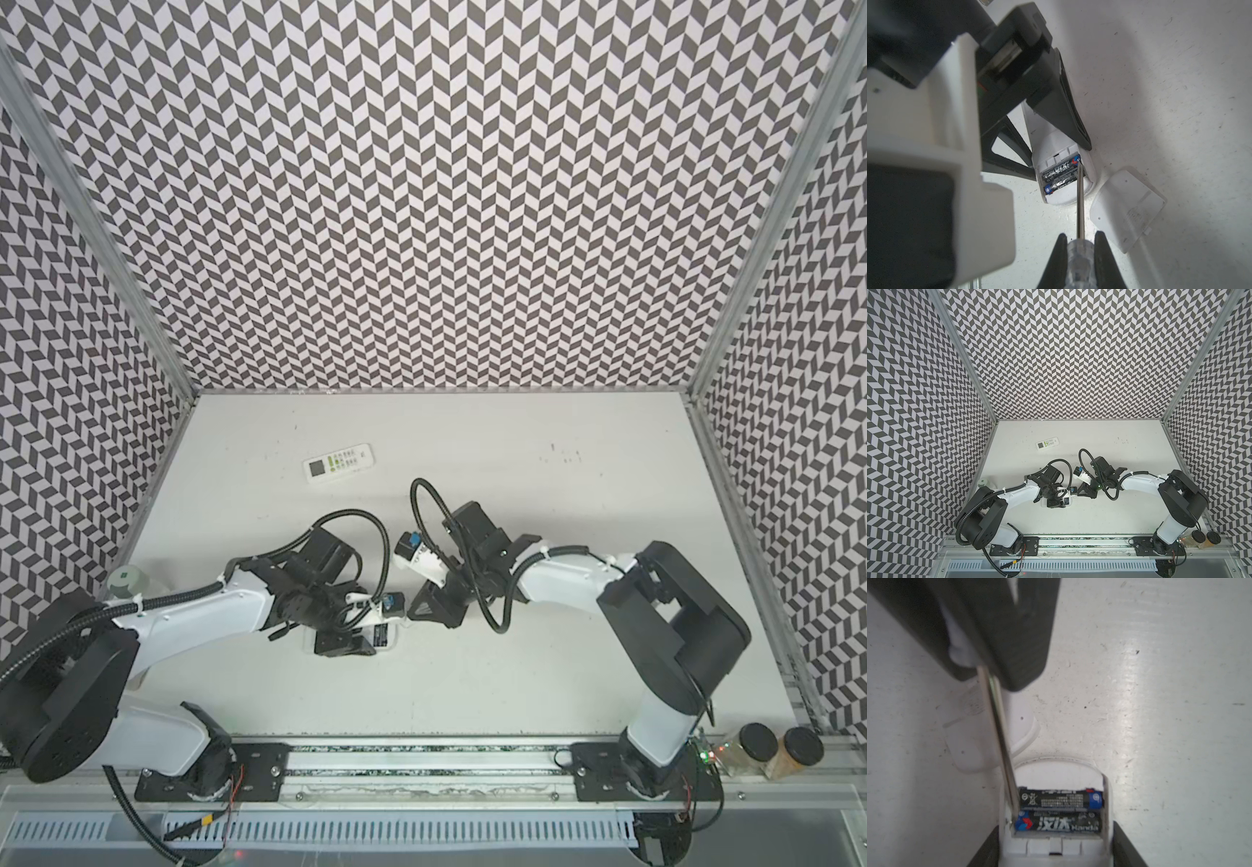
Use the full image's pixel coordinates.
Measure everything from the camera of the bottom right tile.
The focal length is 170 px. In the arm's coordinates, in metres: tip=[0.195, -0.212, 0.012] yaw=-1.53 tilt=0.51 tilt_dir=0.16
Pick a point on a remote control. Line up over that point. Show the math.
Remote control: at (1053, 855)
Going straight down, the gripper lands at: (1045, 832)
Gap right in the picture ≈ 0.004 m
Gap up in the picture ≈ -0.001 m
Picture right, in the arm's axes = (cos(yaw), sin(yaw)) = (cos(-1.53), sin(-1.53)) = (0.041, -0.999)
Picture up, in the arm's axes = (-sin(yaw), cos(yaw)) = (0.999, 0.041)
Move = gap right × picture right + gap up × picture up = 0.004 × (0.041, -0.999) + (-0.001) × (0.999, 0.041) = (-0.001, -0.004) m
New position = tip + move = (0.195, -0.212) + (-0.001, -0.004) = (0.194, -0.216) m
Length of the move = √((-0.001)² + (-0.004)²) = 0.004 m
Lined up to begin with (within 0.02 m)? 0.004 < 0.02, so yes
